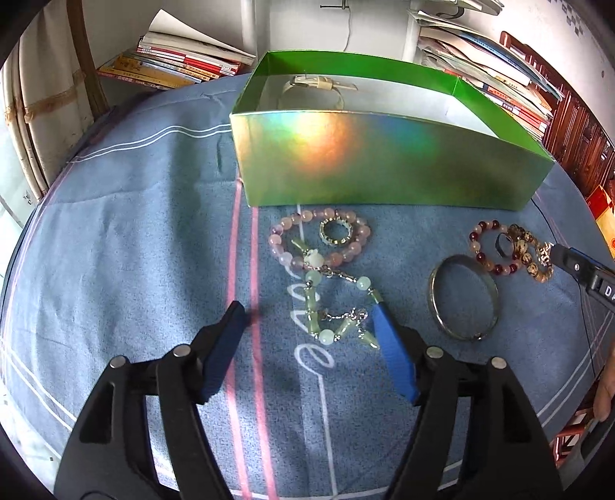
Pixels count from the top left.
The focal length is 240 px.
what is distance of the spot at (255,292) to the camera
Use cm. 12.9 centimetres
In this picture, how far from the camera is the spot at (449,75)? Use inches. 8.7 inches
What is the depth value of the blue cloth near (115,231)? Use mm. 151 millimetres
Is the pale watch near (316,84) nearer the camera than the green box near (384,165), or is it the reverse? The green box
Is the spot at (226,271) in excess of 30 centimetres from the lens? No
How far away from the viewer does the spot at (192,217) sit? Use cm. 15.7 centimetres
